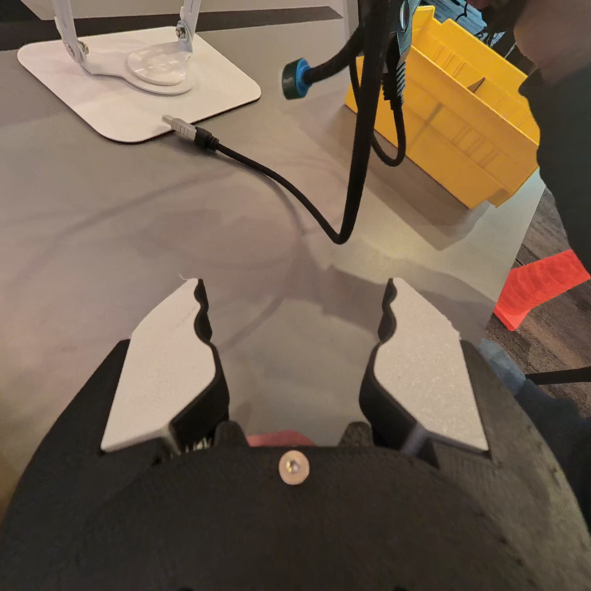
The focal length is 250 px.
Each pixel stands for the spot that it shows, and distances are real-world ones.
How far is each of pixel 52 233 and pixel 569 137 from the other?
39.3 cm

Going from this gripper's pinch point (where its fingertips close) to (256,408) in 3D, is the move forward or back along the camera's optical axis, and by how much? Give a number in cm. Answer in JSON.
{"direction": "forward", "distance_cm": 4.3}

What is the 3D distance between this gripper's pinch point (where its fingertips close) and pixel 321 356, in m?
0.10

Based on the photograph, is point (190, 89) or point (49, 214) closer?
point (49, 214)

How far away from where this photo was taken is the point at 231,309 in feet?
0.70

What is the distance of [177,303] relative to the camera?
0.332 feet

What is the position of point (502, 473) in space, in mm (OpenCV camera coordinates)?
(43, 37, 51)

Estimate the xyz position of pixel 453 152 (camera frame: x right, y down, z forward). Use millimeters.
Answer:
(218, -198, 343)

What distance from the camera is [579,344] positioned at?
1.40m

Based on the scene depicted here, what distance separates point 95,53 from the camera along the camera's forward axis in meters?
0.28

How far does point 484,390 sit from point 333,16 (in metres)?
0.80

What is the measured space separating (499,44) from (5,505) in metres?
2.10

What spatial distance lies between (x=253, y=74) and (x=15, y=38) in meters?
0.27

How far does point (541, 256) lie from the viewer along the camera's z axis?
5.485ft

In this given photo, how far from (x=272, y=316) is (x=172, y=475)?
0.17 m

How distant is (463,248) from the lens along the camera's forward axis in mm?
334

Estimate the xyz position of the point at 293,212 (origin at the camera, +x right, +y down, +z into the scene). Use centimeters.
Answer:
(-0.2, -9.3, 27.7)

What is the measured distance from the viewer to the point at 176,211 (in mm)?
236

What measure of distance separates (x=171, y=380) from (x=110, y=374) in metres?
0.02

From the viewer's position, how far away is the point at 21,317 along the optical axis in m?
0.17

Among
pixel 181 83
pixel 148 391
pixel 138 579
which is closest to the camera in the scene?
pixel 138 579

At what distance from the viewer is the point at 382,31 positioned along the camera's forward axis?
0.09 meters

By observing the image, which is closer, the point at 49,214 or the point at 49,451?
the point at 49,451

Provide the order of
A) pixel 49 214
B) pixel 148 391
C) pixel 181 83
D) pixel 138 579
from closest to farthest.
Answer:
pixel 138 579
pixel 148 391
pixel 49 214
pixel 181 83

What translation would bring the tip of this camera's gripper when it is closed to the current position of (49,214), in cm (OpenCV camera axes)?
(-20.1, -5.5, 5.9)

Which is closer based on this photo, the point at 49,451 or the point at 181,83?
the point at 49,451

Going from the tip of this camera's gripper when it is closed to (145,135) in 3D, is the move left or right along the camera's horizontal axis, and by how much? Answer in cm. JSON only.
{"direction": "left", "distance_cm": 15.7}
